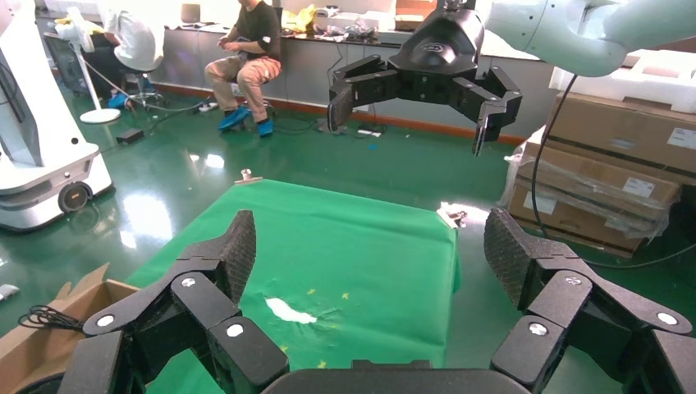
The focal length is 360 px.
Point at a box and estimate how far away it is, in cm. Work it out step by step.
Pixel: (631, 135)
Edge pixels: (620, 166), (638, 103)
Apparent size = sqrt((638 - 620)^2 + (166 - 103)^2) = 66 px
True size: about 29.0 cm
Depth = focal length * true size / apparent size = 360 * 29.0 / 66 = 158.2 cm
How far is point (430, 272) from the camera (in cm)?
70.4
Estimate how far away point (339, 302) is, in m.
0.634
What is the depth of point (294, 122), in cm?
332.3
